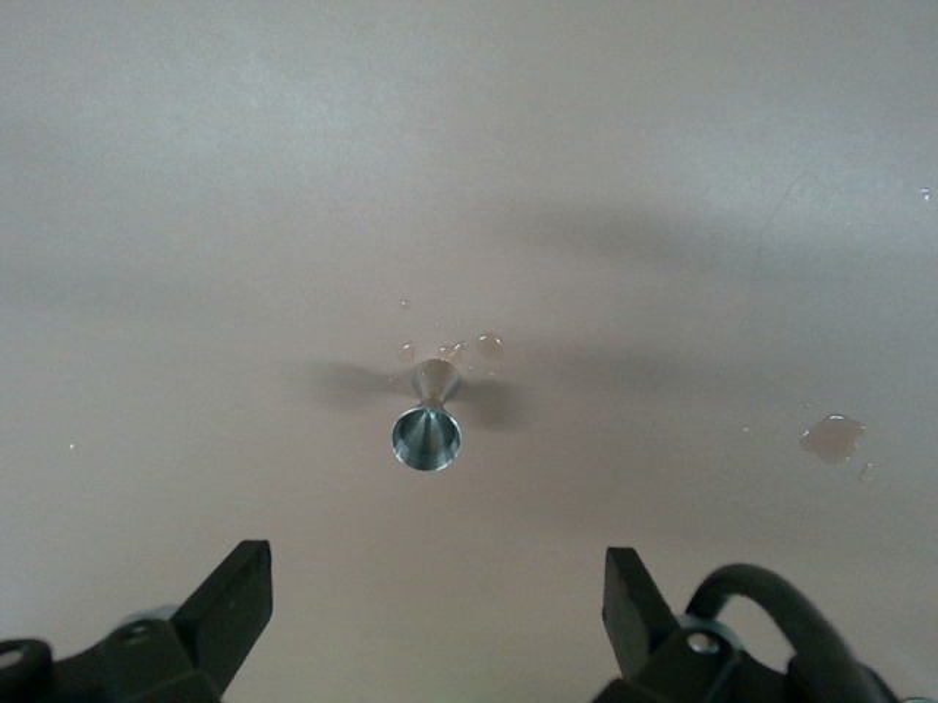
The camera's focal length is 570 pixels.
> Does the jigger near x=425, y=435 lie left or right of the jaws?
Confirmed: left.
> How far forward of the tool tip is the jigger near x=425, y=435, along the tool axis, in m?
Approximately 0.243 m.
